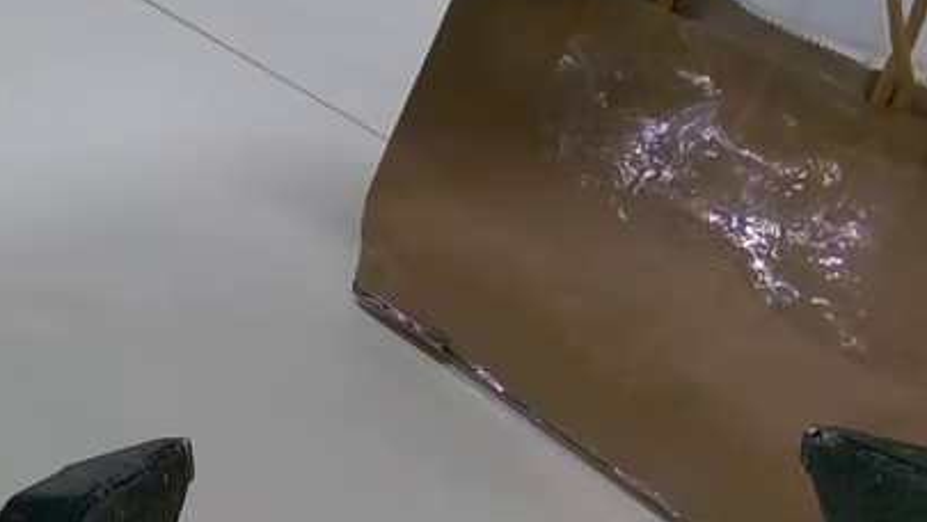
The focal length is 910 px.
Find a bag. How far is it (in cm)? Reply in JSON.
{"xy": [715, 271], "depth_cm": 24.2}
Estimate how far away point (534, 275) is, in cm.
27.0
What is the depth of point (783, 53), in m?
0.229
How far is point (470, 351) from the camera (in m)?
0.291
